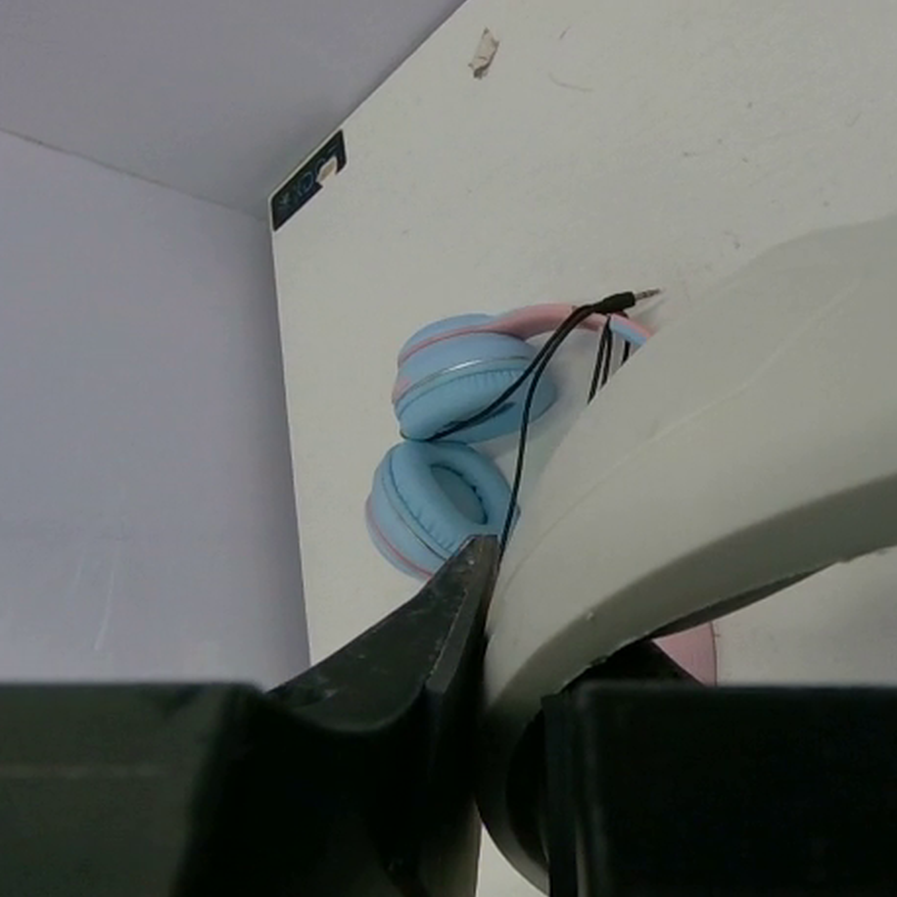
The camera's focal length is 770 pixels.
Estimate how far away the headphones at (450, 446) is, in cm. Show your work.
Real size ≈ 15.4 cm
Endpoints: (378, 548), (551, 306)
Size in pixels = √((551 − 378)² + (548 − 306)²) = 297 px
Depth = focal length × real size / size in pixels = 770 × 15.4 / 297 = 39.9 cm
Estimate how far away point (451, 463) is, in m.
0.421
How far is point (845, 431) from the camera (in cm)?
6.1
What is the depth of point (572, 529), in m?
0.081
